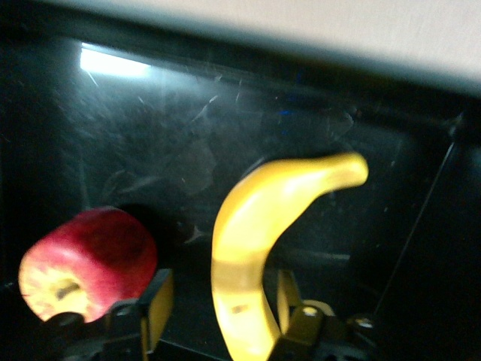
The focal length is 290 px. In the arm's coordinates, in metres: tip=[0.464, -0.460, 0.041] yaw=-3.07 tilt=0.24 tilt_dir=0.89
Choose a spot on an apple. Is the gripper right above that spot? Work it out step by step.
Apple: at (95, 262)
Where the gripper would land: (226, 289)
Error right in the image ≈ -0.067 m
Error up in the image ≈ 0.023 m
Image right, in the arm's axes = (cos(yaw), sin(yaw)) = (cos(-3.07), sin(-3.07)) = (-0.997, -0.072)
Image up, in the arm's axes = (-sin(yaw), cos(yaw)) = (0.072, -0.997)
Move = error right × image right + error up × image up = -0.067 × (-0.997, -0.072) + 0.023 × (0.072, -0.997) = (0.068, -0.018) m
New position = tip + move = (0.464, -0.460) + (0.068, -0.018) = (0.532, -0.478) m
Distance to move = √(0.068² + (-0.018)²) = 0.070 m
Lined up (within 0.02 m)? 0.070 ≥ 0.02, so no
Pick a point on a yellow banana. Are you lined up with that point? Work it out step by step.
Yellow banana: at (276, 193)
Where the gripper would land: (226, 289)
Error right in the image ≈ 0.028 m
Error up in the image ≈ 0.057 m
Image right, in the arm's axes = (cos(yaw), sin(yaw)) = (cos(-3.07), sin(-3.07)) = (-0.997, -0.072)
Image up, in the arm's axes = (-sin(yaw), cos(yaw)) = (0.072, -0.997)
Move = error right × image right + error up × image up = 0.028 × (-0.997, -0.072) + 0.057 × (0.072, -0.997) = (-0.024, -0.059) m
New position = tip + move = (0.464, -0.460) + (-0.024, -0.059) = (0.440, -0.519) m
Distance to move = √((-0.024)² + (-0.059)²) = 0.064 m
Lined up (within 0.02 m)? 0.064 ≥ 0.02, so no
